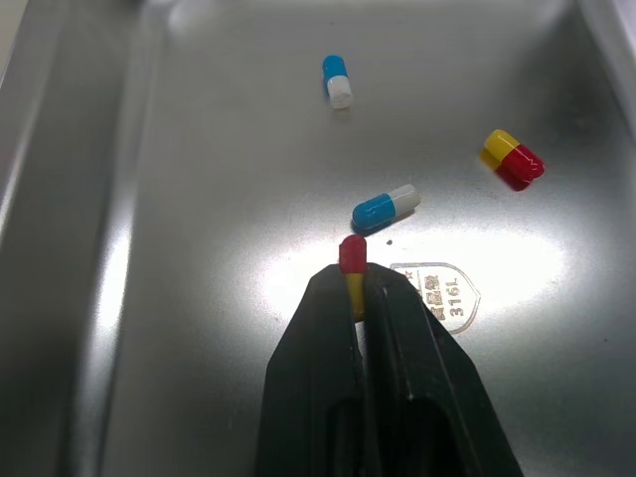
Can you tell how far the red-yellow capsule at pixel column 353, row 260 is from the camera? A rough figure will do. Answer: 10 cm
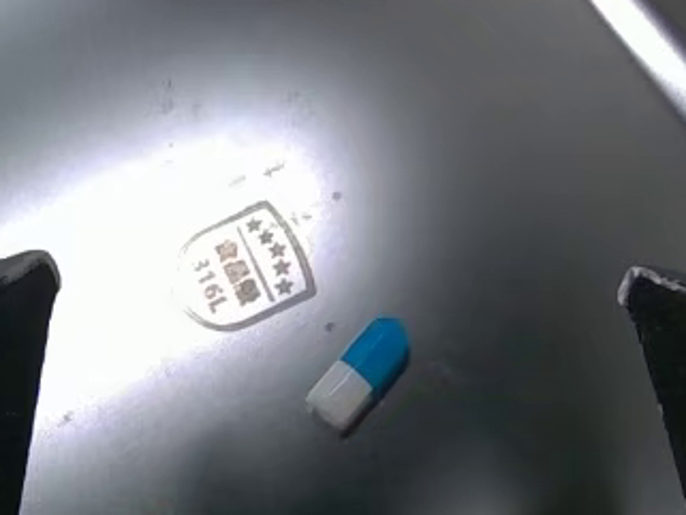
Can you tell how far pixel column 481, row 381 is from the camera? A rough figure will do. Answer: 14 cm
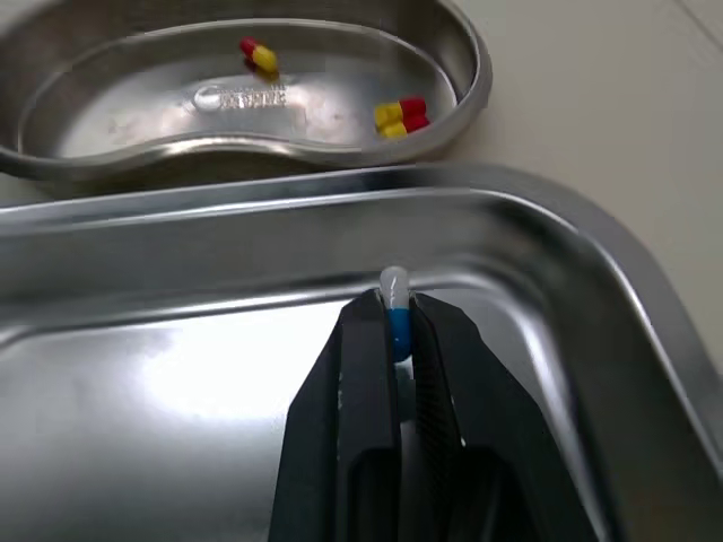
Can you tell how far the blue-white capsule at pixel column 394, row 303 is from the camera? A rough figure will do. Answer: 10 cm
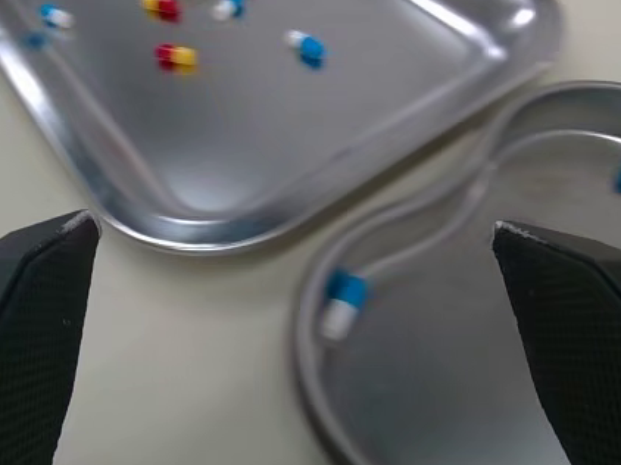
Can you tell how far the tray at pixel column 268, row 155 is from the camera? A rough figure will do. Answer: 22 cm
